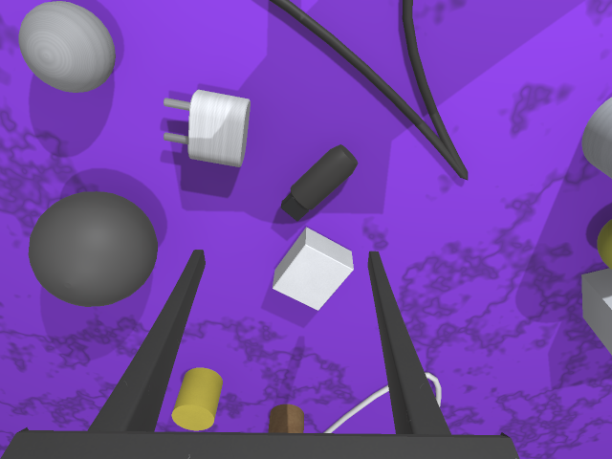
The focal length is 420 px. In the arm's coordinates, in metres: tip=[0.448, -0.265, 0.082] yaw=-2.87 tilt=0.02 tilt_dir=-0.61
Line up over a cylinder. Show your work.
Cylinder: at (198, 399)
Where the gripper would land: (292, 200)
Offset right in the image: about -0.073 m
Offset up in the image: about -0.166 m
Image right, in the arm's axes = (cos(yaw), sin(yaw)) = (cos(-2.87), sin(-2.87)) = (-0.963, -0.268)
Image up, in the arm's axes = (-sin(yaw), cos(yaw)) = (0.268, -0.963)
Move = offset right * image right + offset up * image up = -0.073 * (-0.963, -0.268) + (-0.166) * (0.268, -0.963) = (0.026, 0.179) m
New position = tip + move = (0.448, -0.265) + (0.026, 0.179) = (0.474, -0.086) m
Length of the move = sqrt(0.026^2 + 0.179^2) = 0.181 m
Lined up to begin with (within 0.02 m)? 0.181 >= 0.02, so no
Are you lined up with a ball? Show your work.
Ball: at (93, 249)
Where the gripper would land: (292, 200)
Offset right in the image: about -0.099 m
Offset up in the image: about -0.007 m
Image right, in the arm's axes = (cos(yaw), sin(yaw)) = (cos(-2.87), sin(-2.87)) = (-0.963, -0.268)
Image up, in the arm's axes = (-sin(yaw), cos(yaw)) = (0.268, -0.963)
Move = offset right * image right + offset up * image up = -0.099 * (-0.963, -0.268) + (-0.007) * (0.268, -0.963) = (0.093, 0.033) m
New position = tip + move = (0.448, -0.265) + (0.093, 0.033) = (0.541, -0.232) m
Length of the move = sqrt(0.093^2 + 0.033^2) = 0.099 m
Lined up (within 0.02 m)? 0.099 >= 0.02, so no
